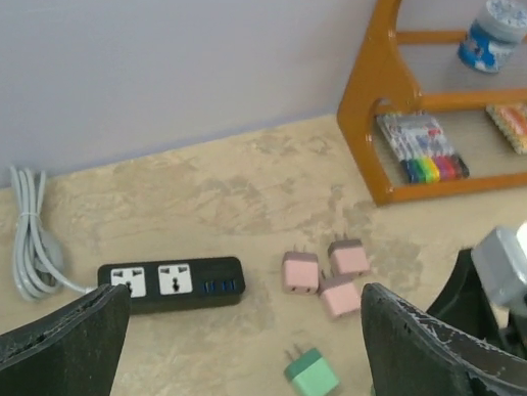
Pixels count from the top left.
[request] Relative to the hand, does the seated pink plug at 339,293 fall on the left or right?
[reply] Right, judging by the image.
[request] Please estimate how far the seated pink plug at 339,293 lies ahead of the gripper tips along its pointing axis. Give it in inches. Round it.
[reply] Roughly 8 in ahead of the tips.
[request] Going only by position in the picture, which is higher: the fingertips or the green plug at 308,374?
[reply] The fingertips are higher in the picture.
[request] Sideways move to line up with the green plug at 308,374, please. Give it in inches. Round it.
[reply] Roughly 2 in right for the green plug at 308,374.
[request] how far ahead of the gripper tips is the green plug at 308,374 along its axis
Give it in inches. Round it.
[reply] I'd say 4 in.
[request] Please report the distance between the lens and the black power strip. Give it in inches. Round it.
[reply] It's about 19 in away.
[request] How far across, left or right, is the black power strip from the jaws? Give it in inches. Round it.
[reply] It comes to 3 in left.
